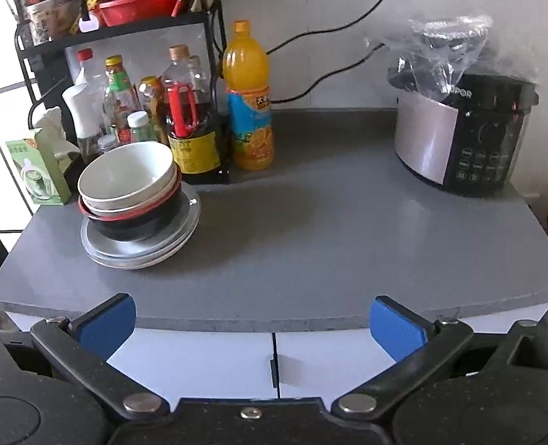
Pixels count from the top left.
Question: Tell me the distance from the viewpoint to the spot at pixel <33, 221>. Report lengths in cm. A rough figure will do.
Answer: about 63 cm

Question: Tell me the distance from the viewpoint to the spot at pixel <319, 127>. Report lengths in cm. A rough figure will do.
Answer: about 82 cm

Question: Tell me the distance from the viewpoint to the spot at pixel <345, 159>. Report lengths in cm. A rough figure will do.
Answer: about 73 cm

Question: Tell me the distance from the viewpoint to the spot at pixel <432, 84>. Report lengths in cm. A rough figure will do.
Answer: about 50 cm

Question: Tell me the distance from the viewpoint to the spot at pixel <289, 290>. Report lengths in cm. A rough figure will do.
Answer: about 50 cm

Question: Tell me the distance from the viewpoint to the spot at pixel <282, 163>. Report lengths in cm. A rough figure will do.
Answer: about 73 cm

